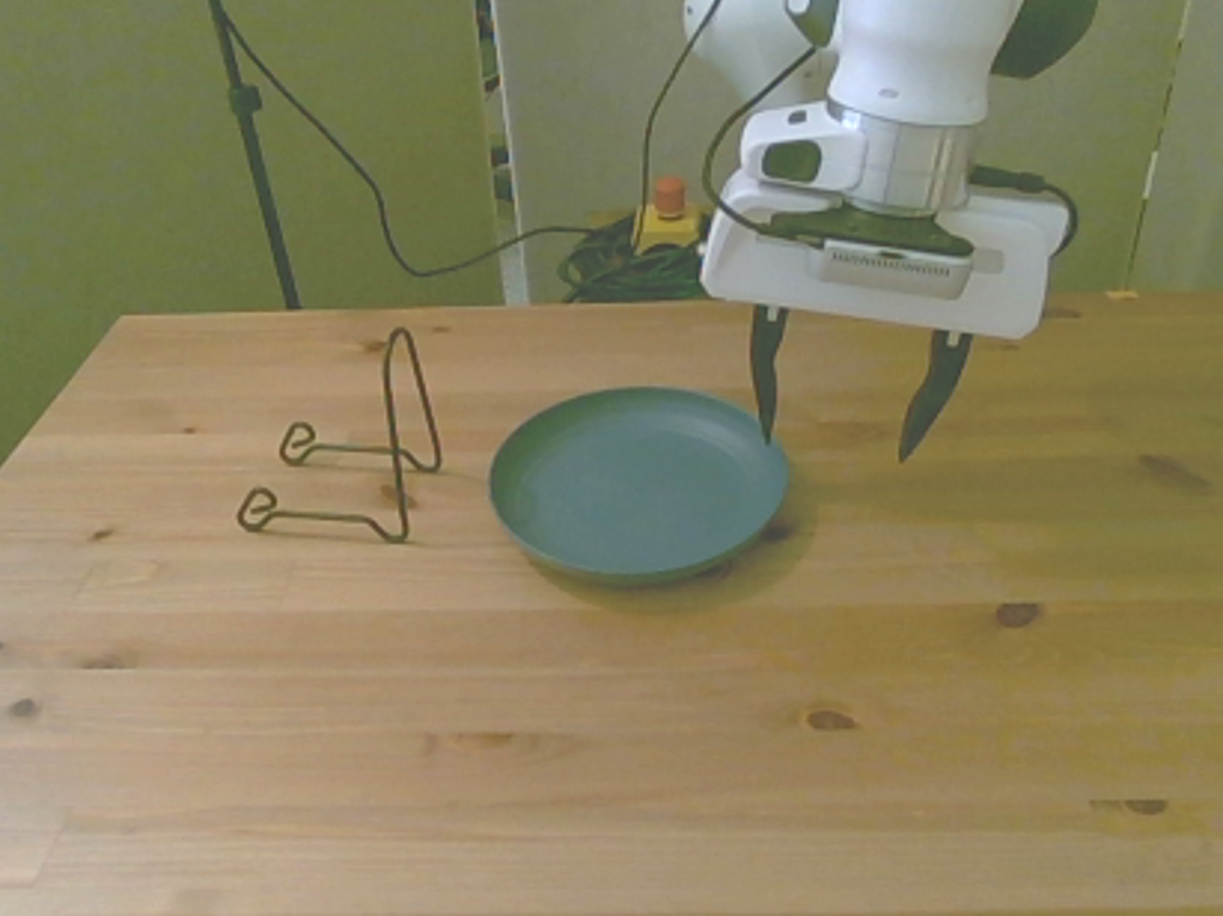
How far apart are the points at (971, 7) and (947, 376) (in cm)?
22.2
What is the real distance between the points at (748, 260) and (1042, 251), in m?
0.164
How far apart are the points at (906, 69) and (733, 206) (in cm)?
11.9
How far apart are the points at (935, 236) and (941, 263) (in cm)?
1.8
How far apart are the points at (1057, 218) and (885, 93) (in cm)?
13.4
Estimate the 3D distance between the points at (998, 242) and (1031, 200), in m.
0.030
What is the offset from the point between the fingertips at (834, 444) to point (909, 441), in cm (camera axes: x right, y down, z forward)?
4.3, -0.3, -2.0
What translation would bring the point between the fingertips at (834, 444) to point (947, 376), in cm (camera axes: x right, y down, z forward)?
6.1, -4.3, -4.4
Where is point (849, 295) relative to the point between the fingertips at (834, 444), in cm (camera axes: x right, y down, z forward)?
-0.3, -9.0, -6.9
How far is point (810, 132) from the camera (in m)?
0.638
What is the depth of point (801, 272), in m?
0.675
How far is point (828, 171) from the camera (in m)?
0.628
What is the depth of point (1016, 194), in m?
0.656
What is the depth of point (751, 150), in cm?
63.6
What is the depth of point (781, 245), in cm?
66.9
